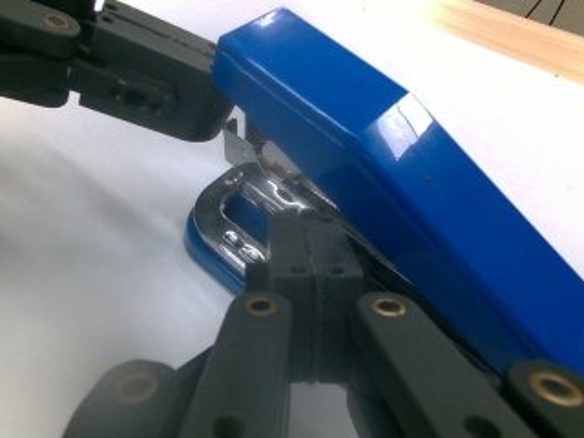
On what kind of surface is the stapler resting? A plain white surface
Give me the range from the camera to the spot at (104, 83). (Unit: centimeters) It's roughly 9.3cm from the lens.
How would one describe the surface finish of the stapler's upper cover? Smooth and glossy
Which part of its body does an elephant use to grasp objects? Its trunk
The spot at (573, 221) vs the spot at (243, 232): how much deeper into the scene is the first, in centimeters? Depth difference is 3.2cm.
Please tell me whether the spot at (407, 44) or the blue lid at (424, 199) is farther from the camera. Looks like the spot at (407, 44).
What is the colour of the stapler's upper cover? The stapler's upper cover is blue.
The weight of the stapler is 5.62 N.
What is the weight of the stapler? The weight of the stapler is 5.62 N.
